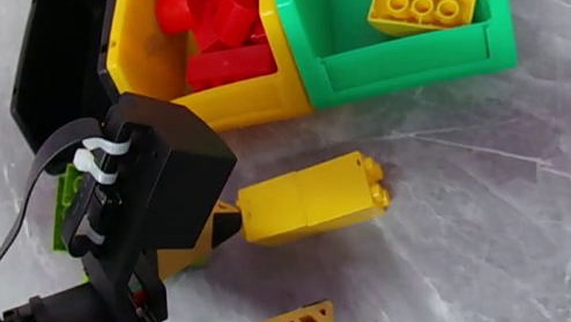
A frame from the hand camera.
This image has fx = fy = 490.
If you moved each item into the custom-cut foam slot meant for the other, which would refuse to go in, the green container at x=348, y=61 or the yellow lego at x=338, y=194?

the green container

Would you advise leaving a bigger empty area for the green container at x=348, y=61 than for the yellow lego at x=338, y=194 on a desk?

yes

